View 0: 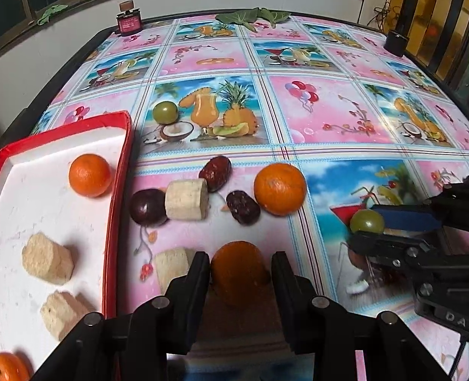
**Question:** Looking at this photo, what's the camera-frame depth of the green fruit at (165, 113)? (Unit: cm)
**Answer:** 21.4

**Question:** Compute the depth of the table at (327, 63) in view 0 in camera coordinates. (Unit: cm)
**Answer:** 31.6

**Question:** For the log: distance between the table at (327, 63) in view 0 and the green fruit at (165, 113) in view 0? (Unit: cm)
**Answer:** 27.2

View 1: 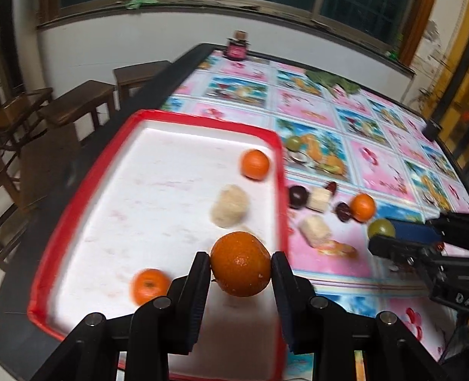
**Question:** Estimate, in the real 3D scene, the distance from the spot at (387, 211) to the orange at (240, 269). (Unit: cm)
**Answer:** 29.2

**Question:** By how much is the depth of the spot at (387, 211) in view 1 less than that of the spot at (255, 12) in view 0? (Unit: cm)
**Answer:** 13.4

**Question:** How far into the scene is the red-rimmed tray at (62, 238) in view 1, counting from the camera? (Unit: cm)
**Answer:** 16.9

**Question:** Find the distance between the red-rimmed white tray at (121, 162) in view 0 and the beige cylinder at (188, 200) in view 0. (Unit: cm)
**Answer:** 6.1

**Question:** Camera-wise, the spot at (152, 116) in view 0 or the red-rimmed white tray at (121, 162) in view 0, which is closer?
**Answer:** red-rimmed white tray at (121, 162) in view 0

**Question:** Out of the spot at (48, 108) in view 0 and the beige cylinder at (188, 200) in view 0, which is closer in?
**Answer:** beige cylinder at (188, 200) in view 0

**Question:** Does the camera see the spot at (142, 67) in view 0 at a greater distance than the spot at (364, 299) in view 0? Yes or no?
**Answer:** Yes

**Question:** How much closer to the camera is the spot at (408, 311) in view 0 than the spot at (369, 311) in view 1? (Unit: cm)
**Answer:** 7.1

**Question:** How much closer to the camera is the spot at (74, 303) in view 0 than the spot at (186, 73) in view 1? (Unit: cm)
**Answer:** 38.3

